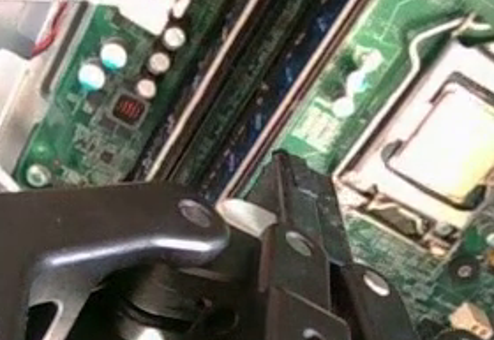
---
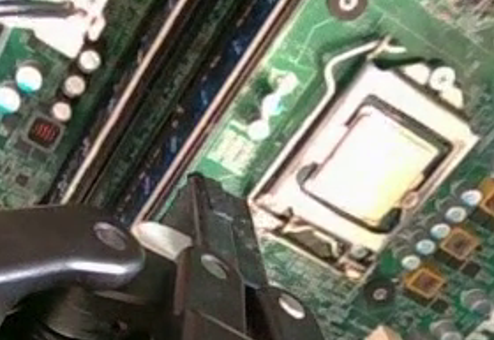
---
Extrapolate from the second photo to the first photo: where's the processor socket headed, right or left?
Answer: Right
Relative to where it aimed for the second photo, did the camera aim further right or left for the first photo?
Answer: Left
